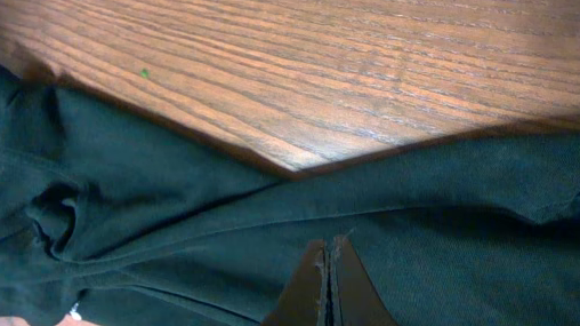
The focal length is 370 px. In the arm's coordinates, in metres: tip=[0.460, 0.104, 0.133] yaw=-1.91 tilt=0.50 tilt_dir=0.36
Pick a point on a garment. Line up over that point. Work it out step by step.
Garment: pixel (520, 235)
Spot straight below the gripper: (406, 177)
Offset right in the image ≈ 0.064 m
Offset up in the image ≈ -0.028 m
Image right, in the arm's axes = (cos(yaw), sin(yaw)) = (cos(-1.91), sin(-1.91)) = (-0.333, -0.943)
Image up, in the arm's axes = (-sin(yaw), cos(yaw)) = (0.943, -0.333)
Move = offset right * image right + offset up * image up = 0.064 * (-0.333, -0.943) + (-0.028) * (0.943, -0.333) = (-0.048, -0.051) m
New position = tip + move = (0.460, 0.104) + (-0.048, -0.051) = (0.412, 0.053) m
Distance to move = sqrt((-0.048)^2 + (-0.051)^2) = 0.070 m
Lined up before the move (within 0.02 m)? 0.070 >= 0.02, so no
